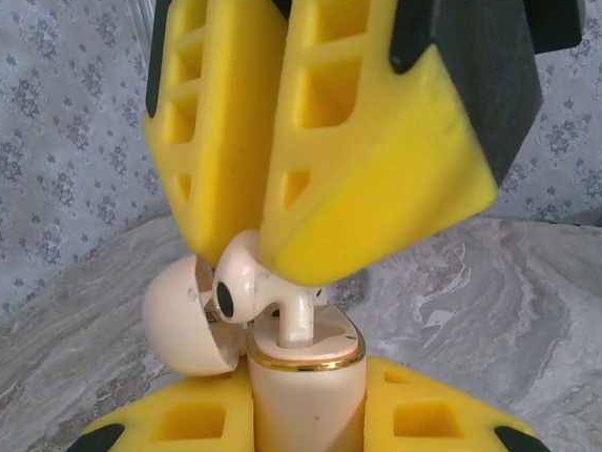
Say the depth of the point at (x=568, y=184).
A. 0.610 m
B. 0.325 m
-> A.
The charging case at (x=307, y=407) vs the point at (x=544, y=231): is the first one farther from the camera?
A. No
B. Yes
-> A.
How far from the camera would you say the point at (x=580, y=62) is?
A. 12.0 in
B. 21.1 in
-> B.
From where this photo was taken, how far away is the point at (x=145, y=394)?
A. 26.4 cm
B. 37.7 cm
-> B.
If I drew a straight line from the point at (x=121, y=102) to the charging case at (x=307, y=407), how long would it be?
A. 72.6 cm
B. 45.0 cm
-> A.
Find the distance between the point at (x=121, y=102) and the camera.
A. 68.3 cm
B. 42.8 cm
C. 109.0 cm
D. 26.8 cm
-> A.
